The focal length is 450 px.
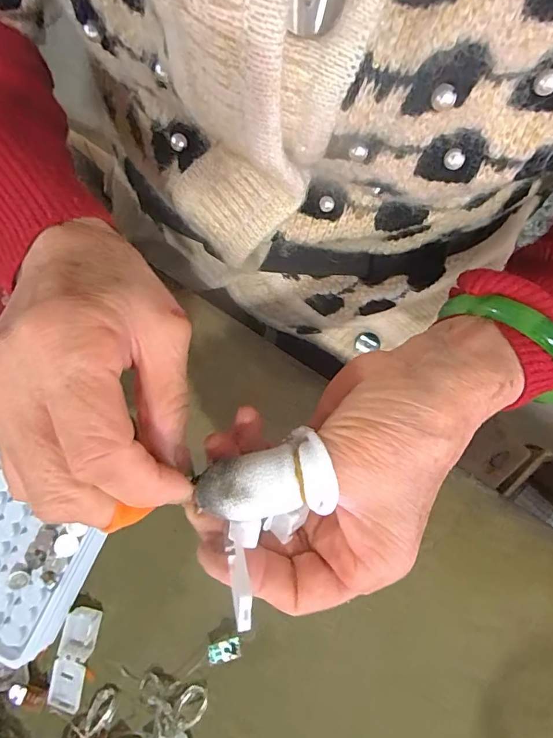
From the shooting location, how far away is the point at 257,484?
161mm

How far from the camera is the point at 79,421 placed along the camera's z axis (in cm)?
13.2

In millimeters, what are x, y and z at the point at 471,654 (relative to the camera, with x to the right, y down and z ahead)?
(112, 164, 259)

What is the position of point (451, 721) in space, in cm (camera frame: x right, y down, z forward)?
(10.1, 20.3, 26.0)

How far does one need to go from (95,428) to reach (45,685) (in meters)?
0.23

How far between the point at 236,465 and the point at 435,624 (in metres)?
0.18

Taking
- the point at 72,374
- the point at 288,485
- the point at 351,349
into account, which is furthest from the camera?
the point at 351,349

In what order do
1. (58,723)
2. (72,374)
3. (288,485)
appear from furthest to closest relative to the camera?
(58,723)
(288,485)
(72,374)

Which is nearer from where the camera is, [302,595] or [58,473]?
[58,473]

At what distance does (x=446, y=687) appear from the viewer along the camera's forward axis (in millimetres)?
260

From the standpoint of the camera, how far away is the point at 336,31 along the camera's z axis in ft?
0.45

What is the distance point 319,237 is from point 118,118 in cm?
15.1

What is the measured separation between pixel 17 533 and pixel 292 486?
19.0cm

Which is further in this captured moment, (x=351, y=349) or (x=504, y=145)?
(x=351, y=349)

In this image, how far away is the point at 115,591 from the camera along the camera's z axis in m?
0.28

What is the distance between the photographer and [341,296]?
0.33m

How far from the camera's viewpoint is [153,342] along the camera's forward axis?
16.7 cm

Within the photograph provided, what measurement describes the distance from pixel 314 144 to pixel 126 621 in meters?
0.29

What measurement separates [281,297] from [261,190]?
108mm

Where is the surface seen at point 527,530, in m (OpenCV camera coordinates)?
(0.150, 0.097, 0.269)

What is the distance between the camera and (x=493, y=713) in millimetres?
257

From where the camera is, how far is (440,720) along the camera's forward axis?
0.856 feet

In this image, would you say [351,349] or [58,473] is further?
[351,349]
